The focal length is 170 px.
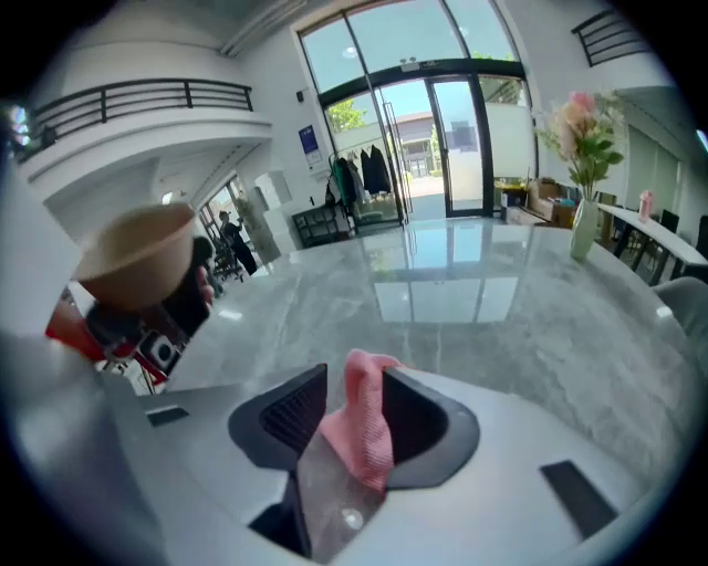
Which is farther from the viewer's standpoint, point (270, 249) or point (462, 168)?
point (270, 249)

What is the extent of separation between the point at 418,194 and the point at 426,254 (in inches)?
115.94

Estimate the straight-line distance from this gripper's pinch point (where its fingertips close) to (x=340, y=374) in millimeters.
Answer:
113

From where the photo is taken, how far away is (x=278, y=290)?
0.45 metres

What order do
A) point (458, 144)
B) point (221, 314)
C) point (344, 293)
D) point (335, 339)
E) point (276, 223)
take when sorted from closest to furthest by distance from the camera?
point (335, 339)
point (344, 293)
point (221, 314)
point (458, 144)
point (276, 223)

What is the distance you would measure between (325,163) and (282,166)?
3.125ft

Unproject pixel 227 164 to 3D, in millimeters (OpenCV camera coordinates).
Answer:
(-3052, -2841, 2825)

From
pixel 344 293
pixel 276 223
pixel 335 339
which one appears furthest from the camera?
pixel 276 223

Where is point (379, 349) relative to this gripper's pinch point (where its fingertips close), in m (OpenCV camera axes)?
(0.039, 0.036, 0.108)

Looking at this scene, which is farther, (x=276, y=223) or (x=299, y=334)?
(x=276, y=223)

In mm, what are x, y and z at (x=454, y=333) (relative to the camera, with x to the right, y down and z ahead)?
(132, 67, 202)

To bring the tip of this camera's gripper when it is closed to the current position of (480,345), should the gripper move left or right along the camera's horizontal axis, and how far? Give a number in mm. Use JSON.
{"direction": "right", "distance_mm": 165}

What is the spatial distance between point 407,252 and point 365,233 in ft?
9.45

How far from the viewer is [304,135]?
7.476 ft

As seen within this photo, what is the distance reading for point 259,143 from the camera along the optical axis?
2422mm

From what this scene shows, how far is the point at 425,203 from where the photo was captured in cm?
277.2

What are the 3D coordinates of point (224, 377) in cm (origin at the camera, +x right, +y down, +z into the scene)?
(-24.0, 16.9, 23.0)

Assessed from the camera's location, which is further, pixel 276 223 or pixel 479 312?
pixel 276 223

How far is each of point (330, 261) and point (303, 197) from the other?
10.295ft

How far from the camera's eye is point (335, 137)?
2384 millimetres

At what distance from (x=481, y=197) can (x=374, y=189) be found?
6.357 feet

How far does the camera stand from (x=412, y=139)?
2.17 m

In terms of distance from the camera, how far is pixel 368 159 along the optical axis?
7.688 feet

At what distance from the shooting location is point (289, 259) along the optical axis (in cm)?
66.1

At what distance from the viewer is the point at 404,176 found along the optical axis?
2587 mm

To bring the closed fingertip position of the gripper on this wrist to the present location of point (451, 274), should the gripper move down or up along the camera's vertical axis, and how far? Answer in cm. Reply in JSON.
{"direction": "up", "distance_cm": 7.2}

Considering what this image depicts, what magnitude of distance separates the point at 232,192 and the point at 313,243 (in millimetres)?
2992
